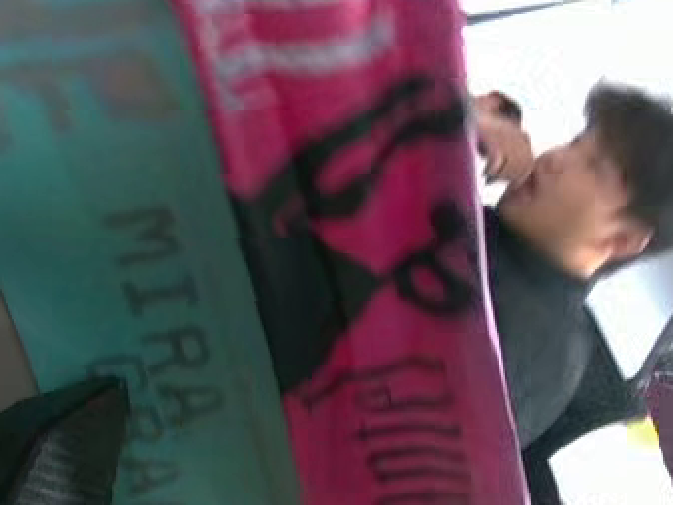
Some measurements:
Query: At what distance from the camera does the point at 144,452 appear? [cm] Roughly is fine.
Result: 10 cm
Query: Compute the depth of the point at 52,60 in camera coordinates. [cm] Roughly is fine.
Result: 8 cm
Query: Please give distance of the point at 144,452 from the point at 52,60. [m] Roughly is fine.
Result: 0.05 m
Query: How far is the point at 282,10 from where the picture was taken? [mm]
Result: 76 mm
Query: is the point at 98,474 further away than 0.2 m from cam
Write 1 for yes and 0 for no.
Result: 0
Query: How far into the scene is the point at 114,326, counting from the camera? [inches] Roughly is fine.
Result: 4 in
